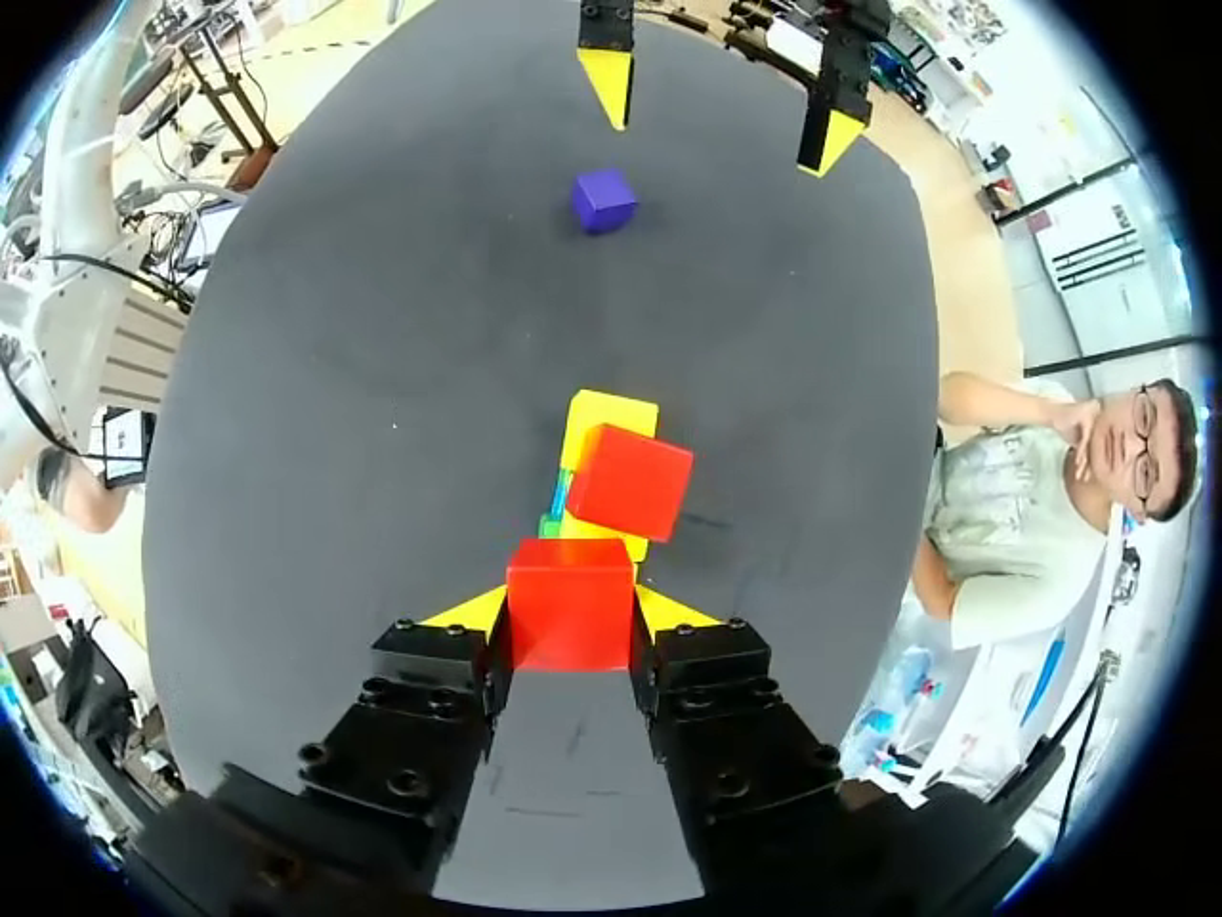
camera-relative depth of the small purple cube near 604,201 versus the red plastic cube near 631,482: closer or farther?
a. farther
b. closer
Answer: a
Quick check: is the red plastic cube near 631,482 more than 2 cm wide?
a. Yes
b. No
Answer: a
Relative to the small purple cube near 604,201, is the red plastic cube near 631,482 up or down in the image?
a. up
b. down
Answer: b
